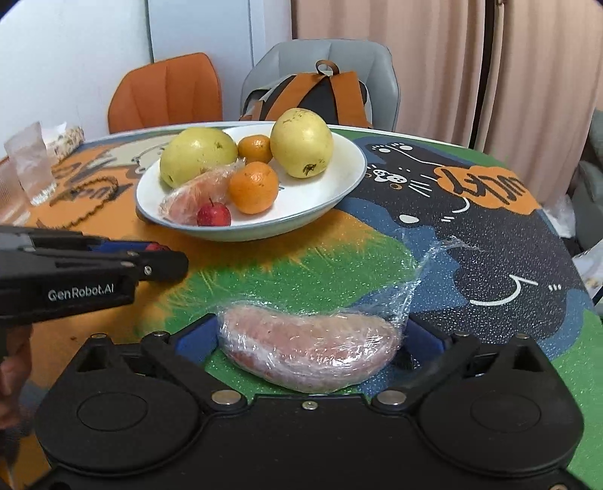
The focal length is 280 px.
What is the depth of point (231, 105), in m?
1.00
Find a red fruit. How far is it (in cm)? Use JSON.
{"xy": [212, 213], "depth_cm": 19.7}
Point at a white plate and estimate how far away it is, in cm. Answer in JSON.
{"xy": [304, 199], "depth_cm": 24.2}
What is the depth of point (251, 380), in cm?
12.1
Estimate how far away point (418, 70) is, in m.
1.12
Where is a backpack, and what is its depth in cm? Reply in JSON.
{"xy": [338, 97], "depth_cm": 62.0}
